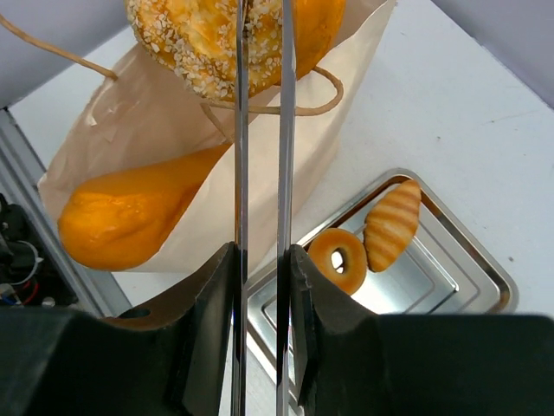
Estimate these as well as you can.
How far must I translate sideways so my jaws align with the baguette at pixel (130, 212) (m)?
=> 0.085 metres to the left.
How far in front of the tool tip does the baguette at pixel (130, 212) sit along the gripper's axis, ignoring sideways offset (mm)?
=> 50 millimetres.
